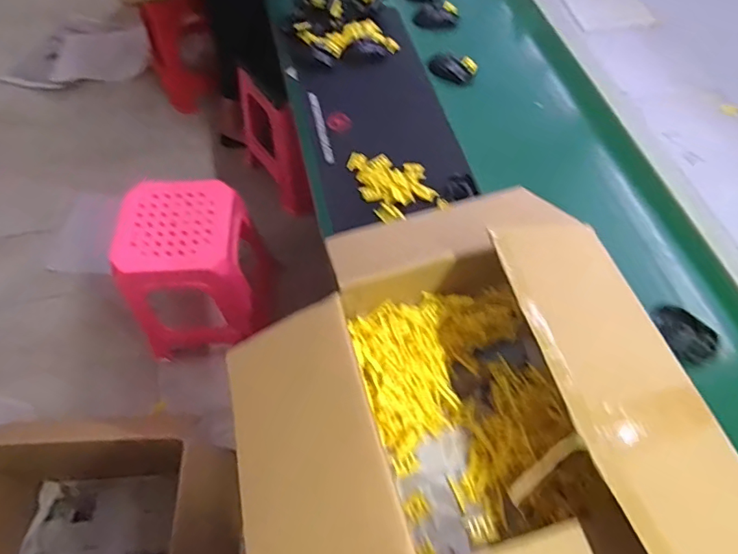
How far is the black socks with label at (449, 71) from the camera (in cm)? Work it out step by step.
Opposite edges: (429, 59), (475, 75)
Real size ~ 11.8 cm
Apparent size = sqrt((475 - 429)**2 + (75 - 59)**2) = 49 px
Focal length ~ 490 px
Depth = focal length * real size / apparent size = 490 * 11.8 / 49 = 118.0 cm
